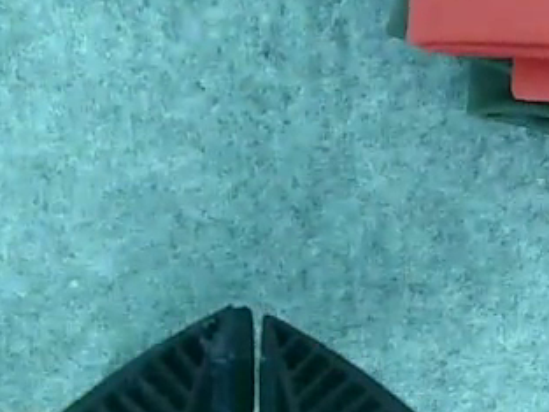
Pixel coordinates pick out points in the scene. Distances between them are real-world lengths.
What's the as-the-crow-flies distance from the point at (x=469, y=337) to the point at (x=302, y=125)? ~83 millimeters
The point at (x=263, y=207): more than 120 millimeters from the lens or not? yes
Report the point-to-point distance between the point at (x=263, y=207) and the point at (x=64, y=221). ~57 millimeters
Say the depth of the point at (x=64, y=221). ~228 millimeters
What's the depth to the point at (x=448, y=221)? ~224 millimeters
